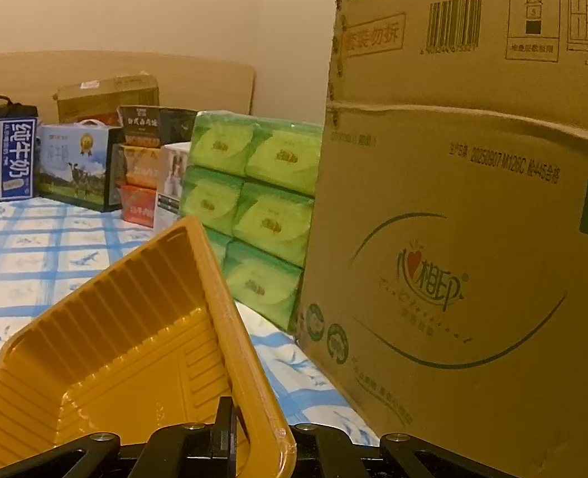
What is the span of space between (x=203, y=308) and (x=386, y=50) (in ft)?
0.87

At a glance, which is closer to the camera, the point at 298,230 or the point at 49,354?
the point at 49,354

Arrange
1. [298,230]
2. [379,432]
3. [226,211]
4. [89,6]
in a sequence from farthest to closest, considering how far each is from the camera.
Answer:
[89,6]
[226,211]
[298,230]
[379,432]

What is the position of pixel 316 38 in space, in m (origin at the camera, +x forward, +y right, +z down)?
(1.528, 0.106, -0.803)

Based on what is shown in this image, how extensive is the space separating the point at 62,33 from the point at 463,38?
1.88 m

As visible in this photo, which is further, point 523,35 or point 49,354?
point 49,354

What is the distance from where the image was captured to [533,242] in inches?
8.32

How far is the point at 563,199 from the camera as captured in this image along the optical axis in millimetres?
193

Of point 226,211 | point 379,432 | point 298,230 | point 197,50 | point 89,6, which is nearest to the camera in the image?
point 379,432

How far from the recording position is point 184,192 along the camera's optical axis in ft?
2.10

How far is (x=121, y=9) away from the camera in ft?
5.28

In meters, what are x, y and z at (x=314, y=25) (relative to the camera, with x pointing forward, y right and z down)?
(1.526, 0.103, -0.864)

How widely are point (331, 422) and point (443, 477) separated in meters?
0.28

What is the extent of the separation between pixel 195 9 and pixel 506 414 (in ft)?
6.72

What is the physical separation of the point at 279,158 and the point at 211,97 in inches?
60.74

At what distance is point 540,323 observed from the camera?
0.20 m

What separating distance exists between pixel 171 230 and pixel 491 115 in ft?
0.76

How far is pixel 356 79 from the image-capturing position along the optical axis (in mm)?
377

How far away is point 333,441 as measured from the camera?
8.5 centimetres

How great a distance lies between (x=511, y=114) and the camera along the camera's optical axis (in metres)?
0.22

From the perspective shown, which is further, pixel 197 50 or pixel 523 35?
pixel 197 50

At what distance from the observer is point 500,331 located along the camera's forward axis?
0.758 ft

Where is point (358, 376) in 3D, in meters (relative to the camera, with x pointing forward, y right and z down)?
(0.371, 0.062, 0.125)
